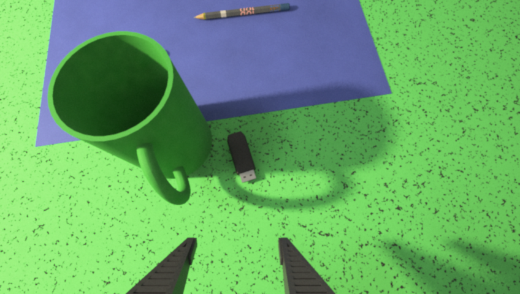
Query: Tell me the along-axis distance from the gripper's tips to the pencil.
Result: 23.0 centimetres
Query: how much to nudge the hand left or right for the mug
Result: left by 10.3 centimetres
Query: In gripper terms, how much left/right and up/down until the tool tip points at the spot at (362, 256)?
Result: right by 10.4 centimetres, down by 7.0 centimetres
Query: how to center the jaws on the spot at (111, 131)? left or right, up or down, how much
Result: left by 10.9 centimetres, up by 3.5 centimetres
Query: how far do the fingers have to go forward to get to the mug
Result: 10.4 centimetres
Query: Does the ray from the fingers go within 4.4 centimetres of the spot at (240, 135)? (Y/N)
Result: Y
